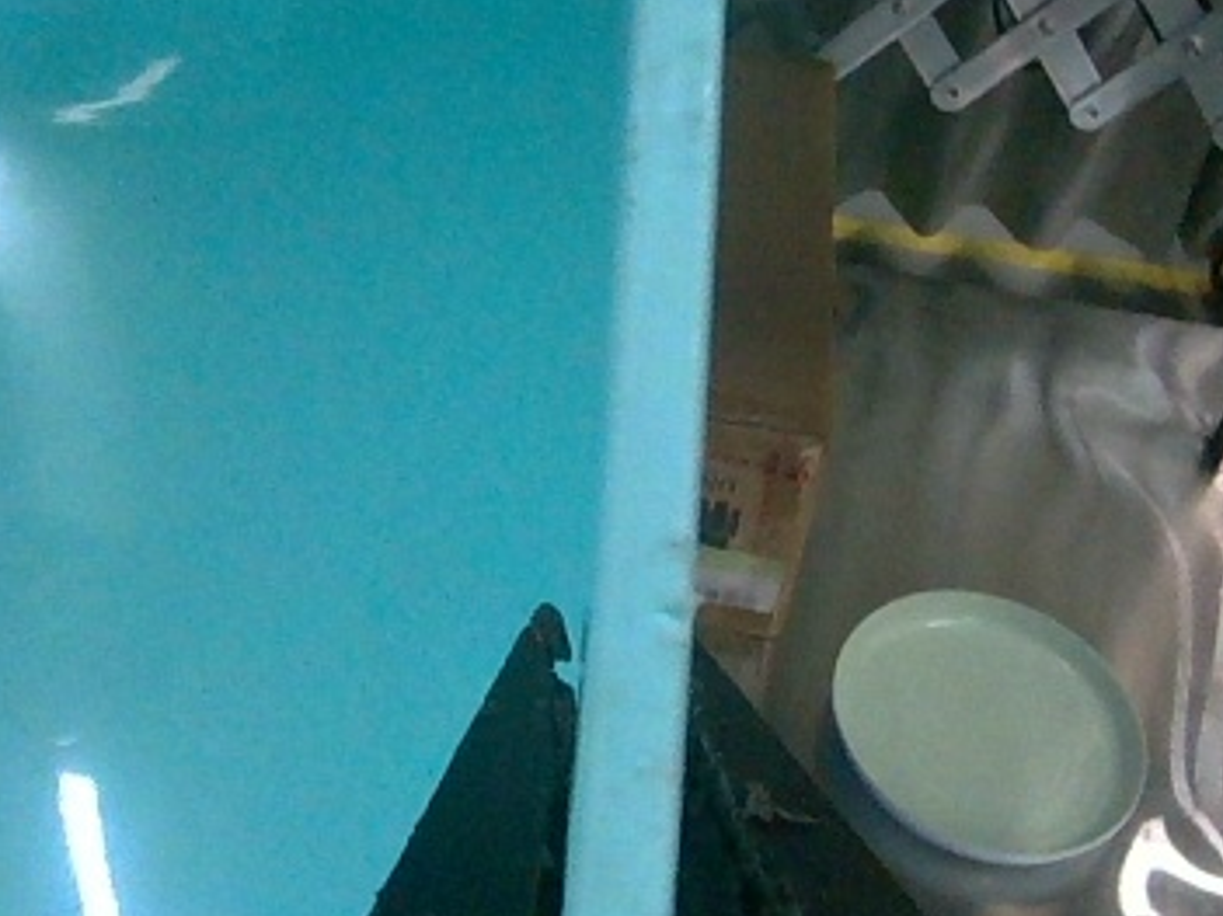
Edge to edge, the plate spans one hundred eighty-seven millimetres.
